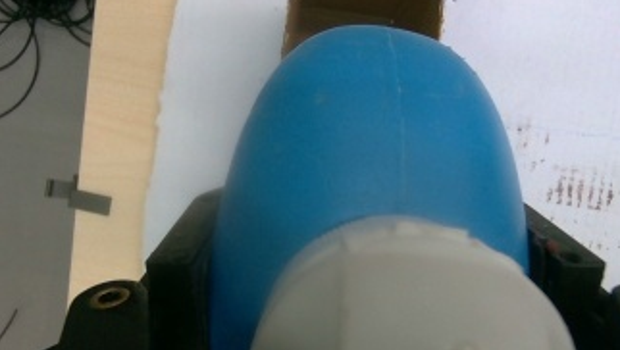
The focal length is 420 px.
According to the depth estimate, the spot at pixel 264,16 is 43.2 centimeters from the camera.
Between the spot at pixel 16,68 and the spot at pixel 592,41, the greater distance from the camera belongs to the spot at pixel 16,68.
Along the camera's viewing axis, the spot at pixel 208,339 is 7.6 centimeters out.
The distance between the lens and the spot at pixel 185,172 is 44.4 centimeters.
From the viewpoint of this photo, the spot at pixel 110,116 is 45.0 centimeters away.
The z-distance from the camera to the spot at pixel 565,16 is 43.0 centimeters.
